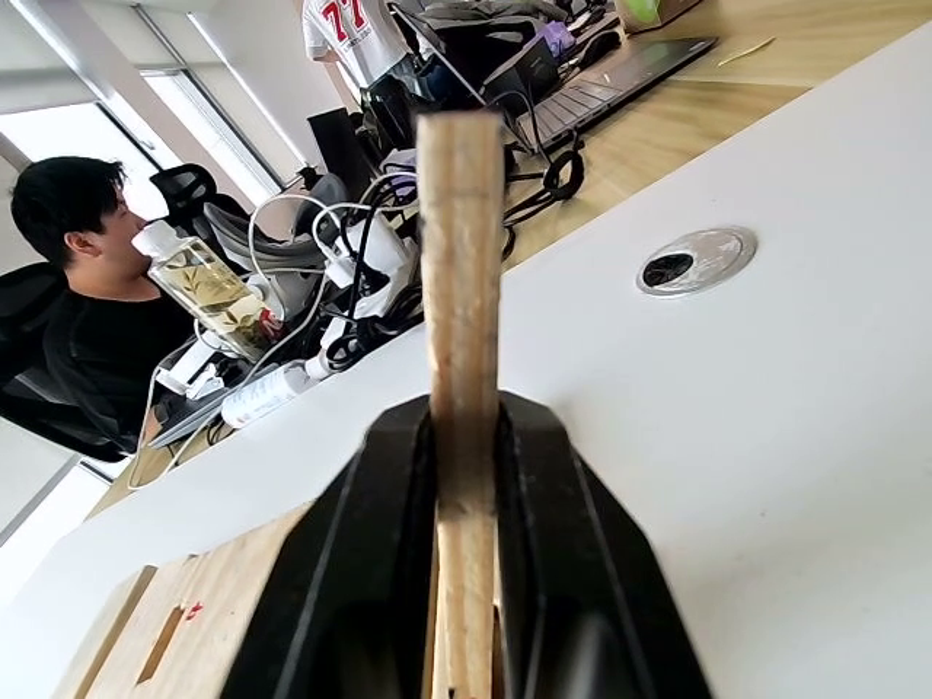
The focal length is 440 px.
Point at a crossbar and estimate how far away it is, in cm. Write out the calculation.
Location: (459, 291)
Edges: (430, 406), (499, 404)
Span in the image = sqrt((499 - 430)^2 + (406 - 404)^2) = 69 px
Physical span ≈ 1.3 cm
Depth = focal length * physical span / span in the image = 440 * 1.3 / 69 = 8.3 cm
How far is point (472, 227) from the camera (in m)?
0.072
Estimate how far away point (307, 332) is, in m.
0.534
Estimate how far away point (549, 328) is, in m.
0.273
